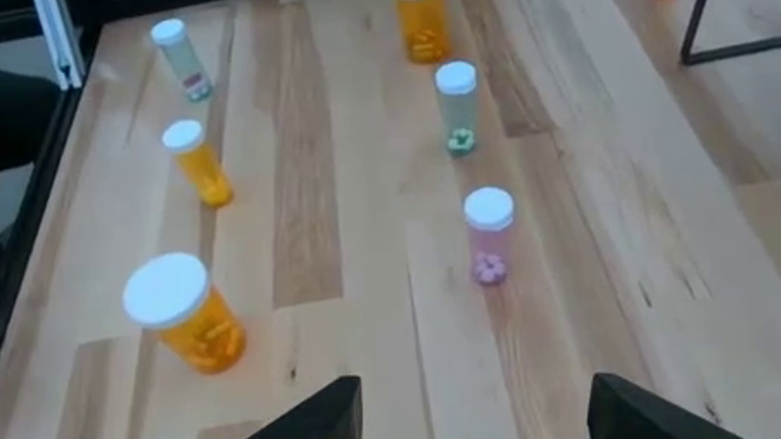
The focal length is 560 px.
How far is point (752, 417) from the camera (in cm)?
28.9
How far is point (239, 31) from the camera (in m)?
0.546
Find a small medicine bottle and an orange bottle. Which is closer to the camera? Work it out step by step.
Small medicine bottle: pixel (173, 303), depth ≈ 28.9 cm
Orange bottle: pixel (427, 16), depth ≈ 44.8 cm
Depths: 28.9 < 44.8
Closer to the camera: small medicine bottle
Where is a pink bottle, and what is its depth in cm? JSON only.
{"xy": [489, 204], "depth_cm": 30.7}
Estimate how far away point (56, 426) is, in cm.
33.3
